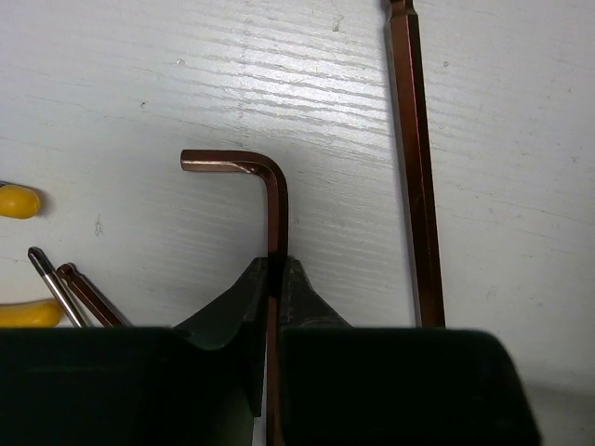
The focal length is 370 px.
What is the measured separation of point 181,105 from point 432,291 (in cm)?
12.4

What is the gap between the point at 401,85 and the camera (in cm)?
13.1

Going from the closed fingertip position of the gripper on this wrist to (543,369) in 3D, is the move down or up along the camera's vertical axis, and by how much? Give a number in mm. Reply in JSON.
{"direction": "down", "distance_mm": 49}

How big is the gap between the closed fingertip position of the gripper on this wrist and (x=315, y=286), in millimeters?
19

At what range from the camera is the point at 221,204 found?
0.145 metres

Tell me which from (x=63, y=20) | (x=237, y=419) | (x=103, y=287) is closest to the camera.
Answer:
(x=237, y=419)

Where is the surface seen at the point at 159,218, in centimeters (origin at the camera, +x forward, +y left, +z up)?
(14.6, 5.2, 0.3)

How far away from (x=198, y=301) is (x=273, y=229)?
0.045 meters

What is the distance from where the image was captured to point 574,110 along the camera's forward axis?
5.54 inches

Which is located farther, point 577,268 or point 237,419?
point 577,268

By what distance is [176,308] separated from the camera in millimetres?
155

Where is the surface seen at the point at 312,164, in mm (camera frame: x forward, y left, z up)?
(143, -9, 24)

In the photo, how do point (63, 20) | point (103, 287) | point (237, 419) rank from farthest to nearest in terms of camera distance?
point (103, 287) > point (63, 20) > point (237, 419)

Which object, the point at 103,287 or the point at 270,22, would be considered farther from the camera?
the point at 103,287

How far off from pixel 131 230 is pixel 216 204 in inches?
1.42

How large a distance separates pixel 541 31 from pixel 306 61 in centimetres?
8.8

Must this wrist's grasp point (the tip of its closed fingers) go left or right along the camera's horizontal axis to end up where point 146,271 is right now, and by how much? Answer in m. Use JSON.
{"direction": "left", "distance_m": 0.054}

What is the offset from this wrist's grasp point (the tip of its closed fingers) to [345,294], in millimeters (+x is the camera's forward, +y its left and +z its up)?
(6, -29, -12)

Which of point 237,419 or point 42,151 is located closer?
point 237,419

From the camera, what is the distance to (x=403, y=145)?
0.451 feet

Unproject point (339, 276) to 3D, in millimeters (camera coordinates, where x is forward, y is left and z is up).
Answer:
(154, -21, -21)

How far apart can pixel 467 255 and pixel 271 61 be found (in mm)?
111

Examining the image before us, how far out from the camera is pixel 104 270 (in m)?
0.150

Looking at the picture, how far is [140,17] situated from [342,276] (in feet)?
0.408

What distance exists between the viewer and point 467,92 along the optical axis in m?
0.138

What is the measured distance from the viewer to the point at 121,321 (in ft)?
0.508

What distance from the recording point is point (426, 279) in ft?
0.491
